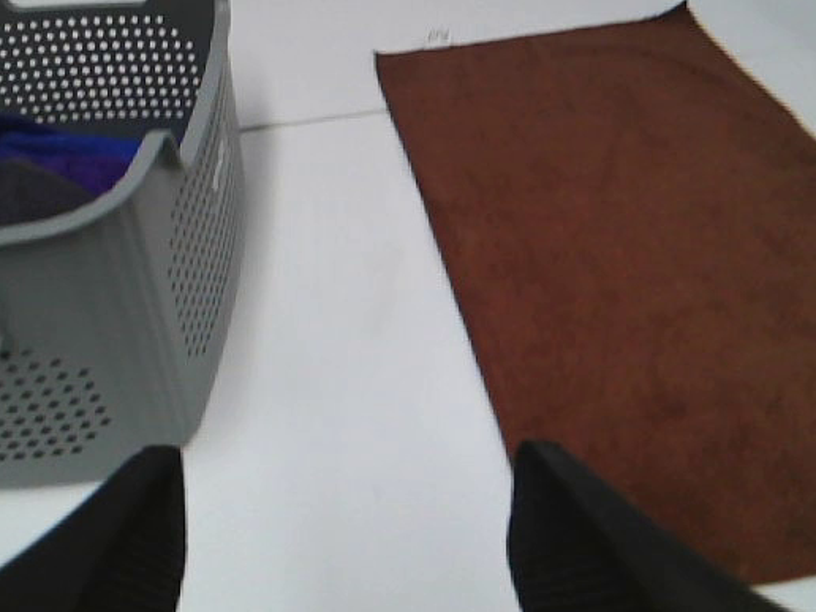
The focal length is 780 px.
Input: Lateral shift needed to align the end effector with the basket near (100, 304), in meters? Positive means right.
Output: -0.110
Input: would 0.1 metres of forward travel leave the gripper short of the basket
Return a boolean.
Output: True
